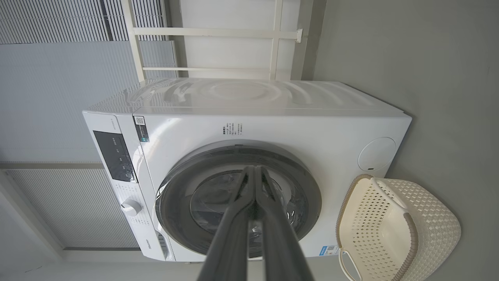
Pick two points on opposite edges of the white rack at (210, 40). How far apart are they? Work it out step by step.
Real size ≈ 84.9 cm
Edges: (129, 40), (300, 40)
Size in the image = 300 − 129 = 171 px
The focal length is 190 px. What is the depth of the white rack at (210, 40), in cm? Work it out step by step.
Distance from the camera = focal length × real size ÷ size in the image = 190 × 84.9 ÷ 171 = 94.3 cm
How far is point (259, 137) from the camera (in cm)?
45.1
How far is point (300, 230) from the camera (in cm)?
57.7
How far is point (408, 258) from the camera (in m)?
0.318
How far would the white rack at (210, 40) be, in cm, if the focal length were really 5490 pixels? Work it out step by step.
Distance from the camera = focal length × real size ÷ size in the image = 5490 × 84.9 ÷ 171 = 2725.7 cm
